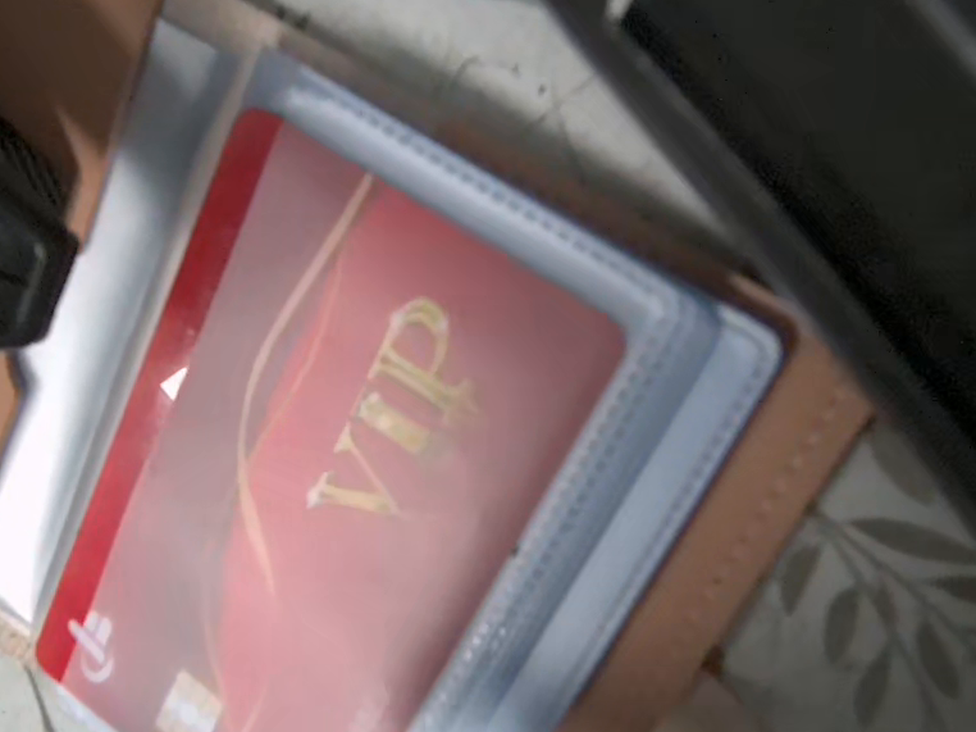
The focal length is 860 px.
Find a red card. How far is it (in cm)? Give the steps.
Position in the image: (369, 381)
Endpoints: (128, 403), (480, 605)
Size in pixels = √((480 − 128)² + (605 − 403)²) = 406 px
Physical size ≈ 5.4 cm
Depth = focal length × physical size / size in pixels = 860 × 5.4 / 406 = 11.4 cm
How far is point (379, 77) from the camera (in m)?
0.112
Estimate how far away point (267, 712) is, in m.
0.120
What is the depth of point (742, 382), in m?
0.098
